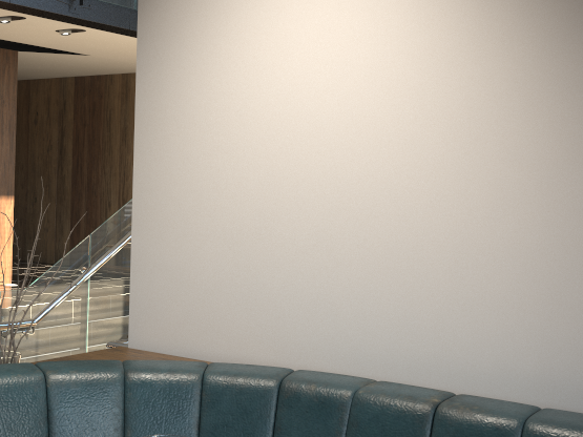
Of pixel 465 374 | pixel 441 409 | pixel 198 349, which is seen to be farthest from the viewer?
pixel 198 349

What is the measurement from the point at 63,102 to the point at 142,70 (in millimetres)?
11082

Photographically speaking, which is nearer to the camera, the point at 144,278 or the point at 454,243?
the point at 454,243

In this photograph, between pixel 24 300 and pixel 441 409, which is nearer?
pixel 441 409

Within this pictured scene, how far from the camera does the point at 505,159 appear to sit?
1.94m

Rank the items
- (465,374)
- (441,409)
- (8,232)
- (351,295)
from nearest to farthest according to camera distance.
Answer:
(441,409)
(465,374)
(351,295)
(8,232)

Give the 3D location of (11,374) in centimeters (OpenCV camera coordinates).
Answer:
(-59, 33, 192)

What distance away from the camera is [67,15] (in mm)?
8052

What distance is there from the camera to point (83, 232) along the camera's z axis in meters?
12.9

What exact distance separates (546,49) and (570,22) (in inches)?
2.7

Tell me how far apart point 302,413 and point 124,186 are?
35.4 feet

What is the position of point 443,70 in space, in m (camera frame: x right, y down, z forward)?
(0.32, -0.31, 2.01)

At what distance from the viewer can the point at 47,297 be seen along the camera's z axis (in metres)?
5.81

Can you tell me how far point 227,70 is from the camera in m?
2.31

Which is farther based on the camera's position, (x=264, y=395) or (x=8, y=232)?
(x=8, y=232)

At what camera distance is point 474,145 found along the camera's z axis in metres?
1.97

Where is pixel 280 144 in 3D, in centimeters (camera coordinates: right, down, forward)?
(-3, -18, 222)

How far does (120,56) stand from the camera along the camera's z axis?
35.2 feet

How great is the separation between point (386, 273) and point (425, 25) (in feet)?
1.79

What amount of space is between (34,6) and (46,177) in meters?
5.86

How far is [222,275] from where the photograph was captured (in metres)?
2.32

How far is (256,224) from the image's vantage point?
7.43 feet

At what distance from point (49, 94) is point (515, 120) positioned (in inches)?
476
